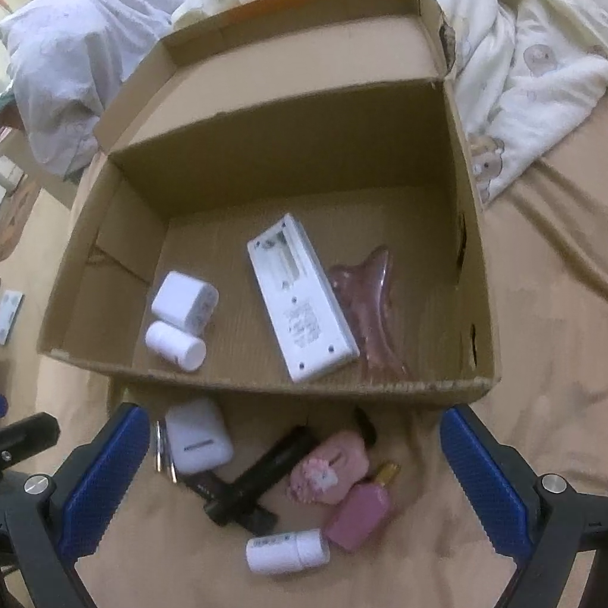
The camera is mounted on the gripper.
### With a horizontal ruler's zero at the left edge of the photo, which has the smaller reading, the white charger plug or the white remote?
the white charger plug

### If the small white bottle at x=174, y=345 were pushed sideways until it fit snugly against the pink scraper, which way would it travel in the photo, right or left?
right

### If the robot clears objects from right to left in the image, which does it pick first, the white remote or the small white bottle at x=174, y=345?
the white remote

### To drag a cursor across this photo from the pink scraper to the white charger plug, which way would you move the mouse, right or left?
left

